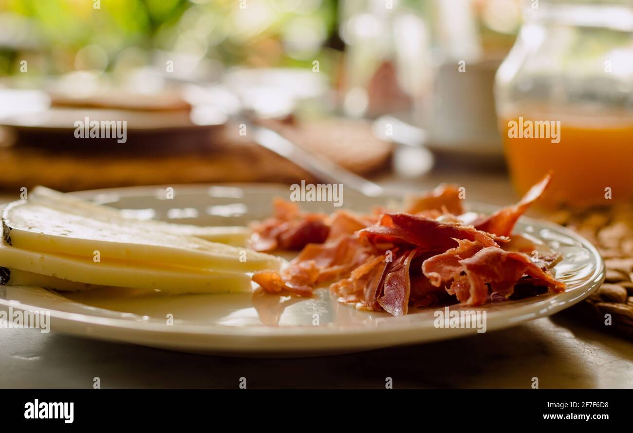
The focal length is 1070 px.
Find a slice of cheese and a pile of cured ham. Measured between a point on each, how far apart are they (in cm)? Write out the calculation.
Slice of cheese: at (152, 224), depth ~ 43.2 cm
Pile of cured ham: at (407, 253), depth ~ 37.3 cm
Difference across the image ~ 9.9 cm
Depth difference = 43.2 - 37.3 = 5.9 cm
Total distance = sqrt(difference across the image**2 + depth difference**2) = sqrt(9.9**2 + 5.9**2) = 11.5 cm
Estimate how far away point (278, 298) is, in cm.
37.7
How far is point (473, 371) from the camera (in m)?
0.352
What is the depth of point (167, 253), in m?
0.375
